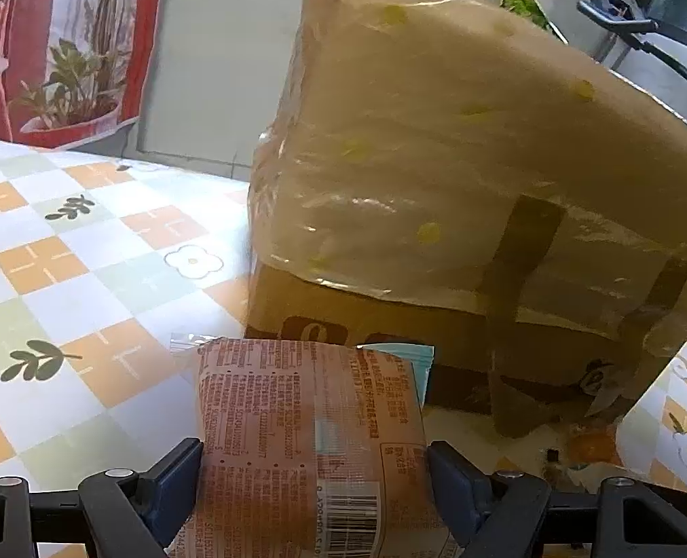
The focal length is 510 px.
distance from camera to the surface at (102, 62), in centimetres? roughly 109.7 centimetres
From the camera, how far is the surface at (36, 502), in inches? roughly 3.1 inches
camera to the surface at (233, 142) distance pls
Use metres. roughly 1.656 metres
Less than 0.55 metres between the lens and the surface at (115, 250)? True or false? true
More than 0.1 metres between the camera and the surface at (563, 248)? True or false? true
